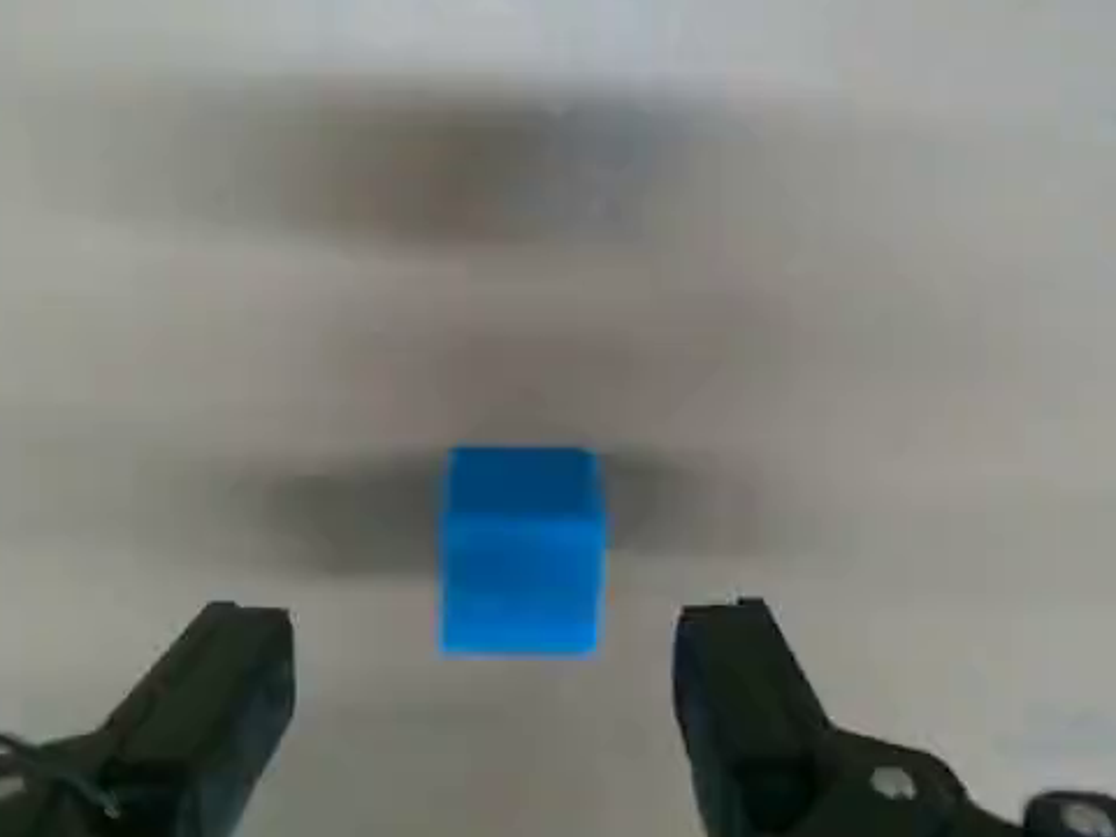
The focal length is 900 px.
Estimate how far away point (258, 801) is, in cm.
25.0
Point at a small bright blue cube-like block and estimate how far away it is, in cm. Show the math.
Position in the image: (523, 506)
Opposite edges: (522, 448), (522, 654)
Apparent span = 654 - 448 = 206 px
Physical span ~ 4.7 cm
Distance from the camera = focal length * physical span / apparent span = 900 * 4.7 / 206 = 20.5 cm
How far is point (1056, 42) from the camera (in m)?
0.197
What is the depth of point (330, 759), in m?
0.247
